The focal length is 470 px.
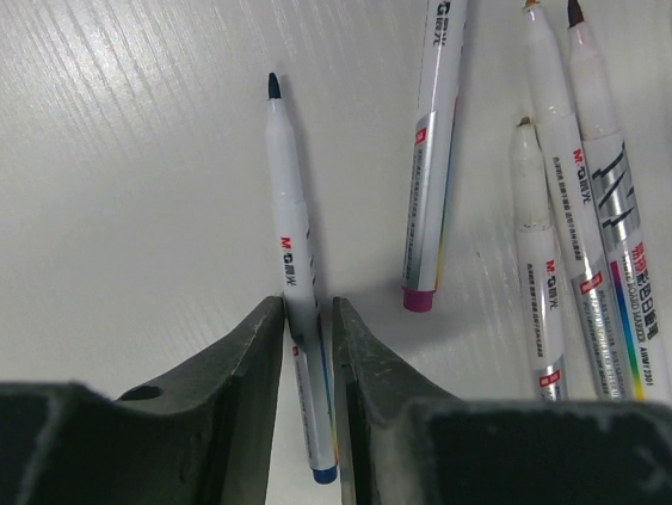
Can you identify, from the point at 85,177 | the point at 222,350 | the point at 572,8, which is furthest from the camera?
the point at 85,177

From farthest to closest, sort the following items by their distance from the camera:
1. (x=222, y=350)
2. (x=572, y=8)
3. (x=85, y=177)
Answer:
1. (x=85, y=177)
2. (x=572, y=8)
3. (x=222, y=350)

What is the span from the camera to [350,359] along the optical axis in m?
0.093

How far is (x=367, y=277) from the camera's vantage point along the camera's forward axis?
0.145m

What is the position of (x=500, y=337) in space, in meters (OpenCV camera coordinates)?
(0.052, 0.027, 0.149)

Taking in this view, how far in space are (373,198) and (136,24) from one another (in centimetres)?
8.1

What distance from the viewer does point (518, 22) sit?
12.0cm

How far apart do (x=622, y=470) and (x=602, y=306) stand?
12.0 cm

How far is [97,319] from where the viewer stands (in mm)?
156

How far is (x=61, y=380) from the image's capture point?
16.4 cm

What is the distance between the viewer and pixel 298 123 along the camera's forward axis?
0.132 meters

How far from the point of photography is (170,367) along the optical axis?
16.0 centimetres

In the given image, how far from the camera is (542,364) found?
146mm

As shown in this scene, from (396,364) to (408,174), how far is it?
0.062 m

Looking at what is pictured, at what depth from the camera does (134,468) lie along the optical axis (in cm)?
4.0

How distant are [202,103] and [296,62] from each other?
0.096 ft

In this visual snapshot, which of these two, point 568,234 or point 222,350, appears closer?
point 222,350

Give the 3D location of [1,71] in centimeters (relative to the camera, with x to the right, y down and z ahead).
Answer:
(-9.7, -5.3, 13.2)

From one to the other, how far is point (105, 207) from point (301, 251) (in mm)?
63

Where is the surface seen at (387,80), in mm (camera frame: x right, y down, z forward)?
(14, -47, 127)

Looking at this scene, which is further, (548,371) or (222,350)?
(548,371)

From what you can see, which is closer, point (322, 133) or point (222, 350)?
point (222, 350)

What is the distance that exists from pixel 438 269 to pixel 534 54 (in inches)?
2.47
